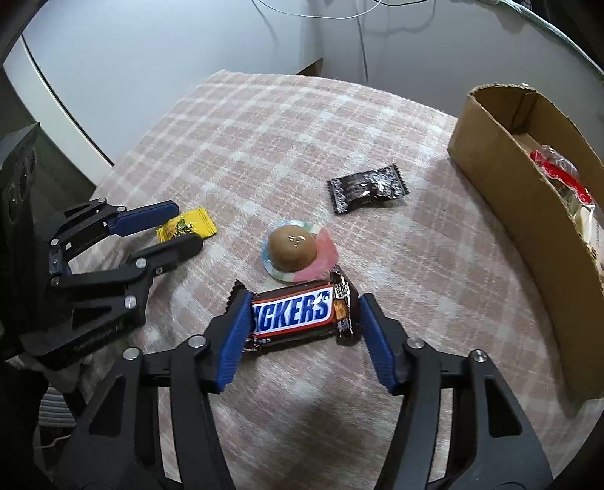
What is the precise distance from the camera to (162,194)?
0.607 feet

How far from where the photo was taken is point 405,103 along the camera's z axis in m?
0.195

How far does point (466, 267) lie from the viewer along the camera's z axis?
0.119 metres

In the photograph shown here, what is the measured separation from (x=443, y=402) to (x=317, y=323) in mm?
88

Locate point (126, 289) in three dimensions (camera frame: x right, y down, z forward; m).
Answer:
(-0.094, 0.027, 0.095)

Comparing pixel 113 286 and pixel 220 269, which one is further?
pixel 220 269

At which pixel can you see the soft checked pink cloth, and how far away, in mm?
(287, 124), 198 mm

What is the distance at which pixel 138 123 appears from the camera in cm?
25.8

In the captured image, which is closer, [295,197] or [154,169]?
[295,197]

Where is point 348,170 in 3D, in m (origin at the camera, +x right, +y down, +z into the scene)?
(0.034, -0.050, 0.164)

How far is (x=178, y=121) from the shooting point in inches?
9.71

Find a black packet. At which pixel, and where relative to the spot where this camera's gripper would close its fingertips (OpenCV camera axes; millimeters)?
(365,186), offset (39, -70, 15)

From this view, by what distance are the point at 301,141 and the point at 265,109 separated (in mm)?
73

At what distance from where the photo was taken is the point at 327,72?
593 millimetres

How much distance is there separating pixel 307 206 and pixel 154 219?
119 mm

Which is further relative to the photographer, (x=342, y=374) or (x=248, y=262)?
(x=248, y=262)

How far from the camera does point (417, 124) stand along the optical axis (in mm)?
178

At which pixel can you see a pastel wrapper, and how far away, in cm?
[292, 245], 12.6 cm

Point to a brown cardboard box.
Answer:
(502, 177)

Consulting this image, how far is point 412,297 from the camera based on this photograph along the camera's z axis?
0.119 meters

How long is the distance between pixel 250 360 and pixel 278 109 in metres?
0.223
